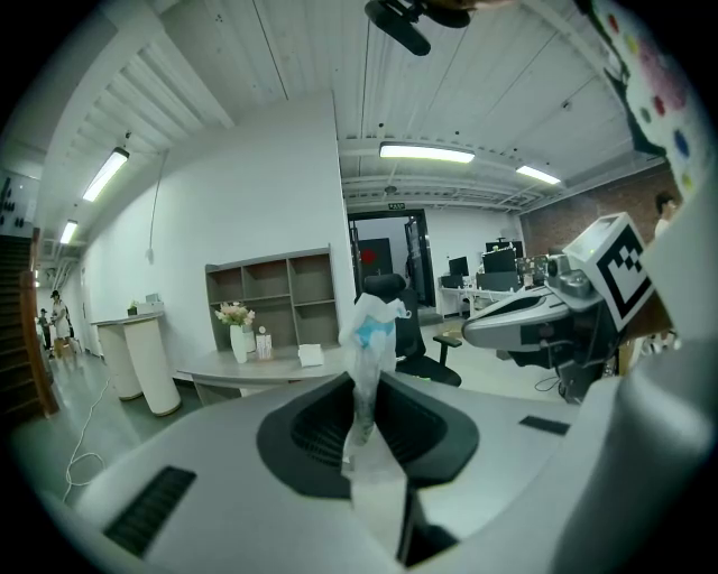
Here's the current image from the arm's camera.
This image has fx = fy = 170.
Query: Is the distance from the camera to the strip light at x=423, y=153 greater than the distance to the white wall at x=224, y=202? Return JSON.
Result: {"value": true}
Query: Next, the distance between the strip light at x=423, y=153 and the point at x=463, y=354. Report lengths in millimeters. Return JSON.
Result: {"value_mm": 2443}
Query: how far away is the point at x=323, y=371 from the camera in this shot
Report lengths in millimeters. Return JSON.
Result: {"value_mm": 662}
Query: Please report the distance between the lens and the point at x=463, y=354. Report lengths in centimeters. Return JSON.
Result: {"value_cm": 187.8}
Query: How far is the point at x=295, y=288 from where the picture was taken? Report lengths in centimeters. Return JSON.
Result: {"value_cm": 98.8}
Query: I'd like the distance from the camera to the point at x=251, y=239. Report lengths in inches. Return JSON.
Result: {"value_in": 40.7}
